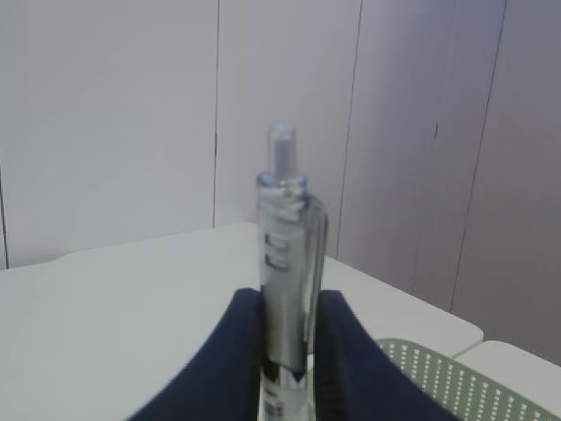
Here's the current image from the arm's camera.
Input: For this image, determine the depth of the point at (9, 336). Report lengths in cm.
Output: I'd say 61.1 centimeters.
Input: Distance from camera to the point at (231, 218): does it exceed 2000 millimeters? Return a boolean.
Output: false
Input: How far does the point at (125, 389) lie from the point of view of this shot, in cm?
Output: It's roughly 53.0 centimeters from the lens.
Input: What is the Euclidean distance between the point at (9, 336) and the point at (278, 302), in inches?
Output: I'd say 24.6 inches.
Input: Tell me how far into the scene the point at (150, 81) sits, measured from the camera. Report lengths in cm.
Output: I'd estimate 88.9 centimeters.
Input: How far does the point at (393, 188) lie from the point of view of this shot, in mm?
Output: Close to 1409 millimeters.
